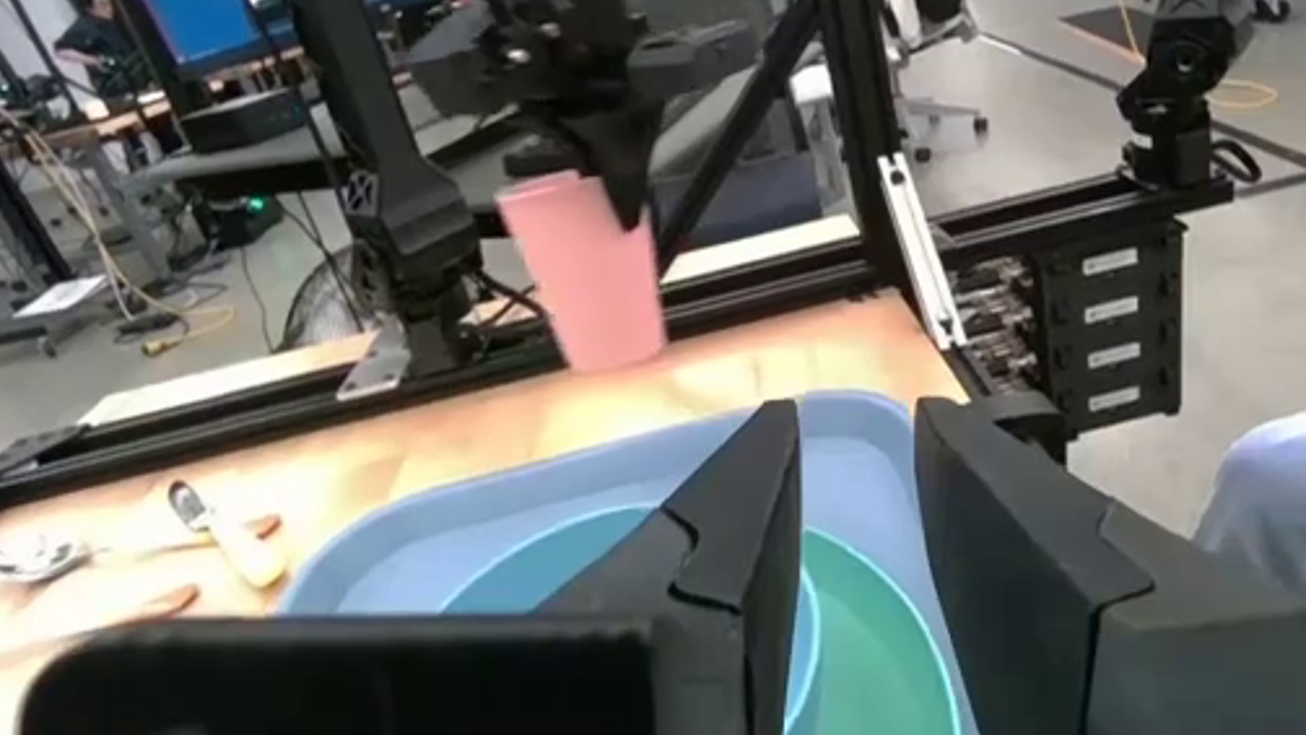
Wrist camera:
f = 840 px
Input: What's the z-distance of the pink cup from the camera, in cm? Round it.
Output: 44
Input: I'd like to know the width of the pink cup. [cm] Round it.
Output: 7
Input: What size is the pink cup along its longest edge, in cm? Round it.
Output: 11
